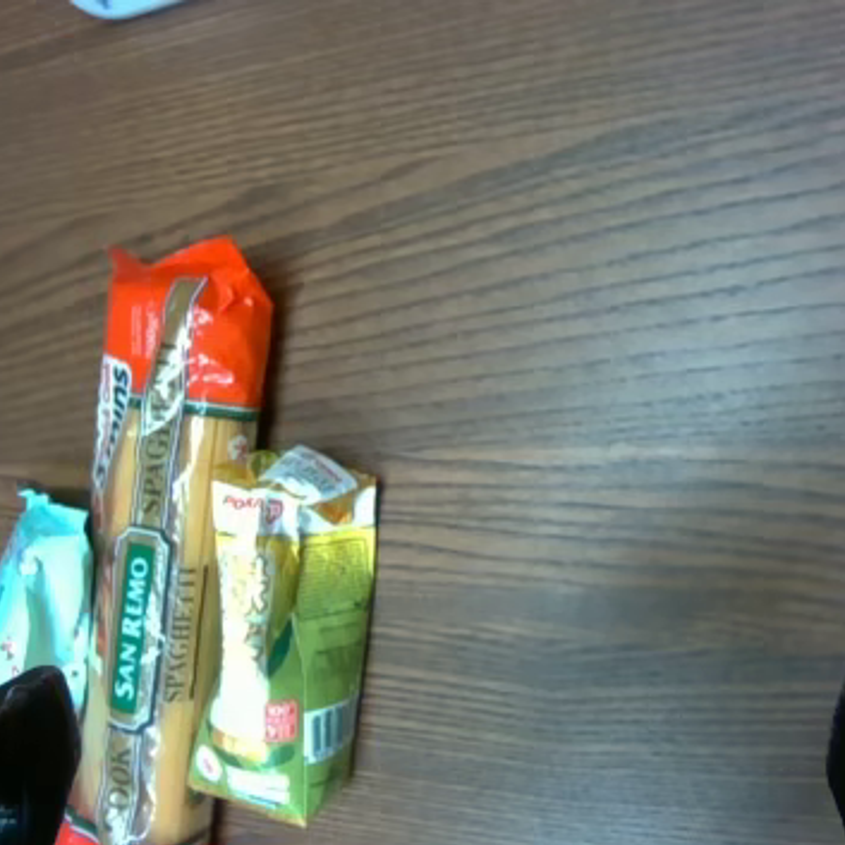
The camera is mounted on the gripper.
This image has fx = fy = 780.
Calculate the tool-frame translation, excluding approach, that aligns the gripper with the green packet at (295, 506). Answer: 5.8 cm left / 7.4 cm down
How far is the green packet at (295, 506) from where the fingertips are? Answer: Approx. 20.0 cm
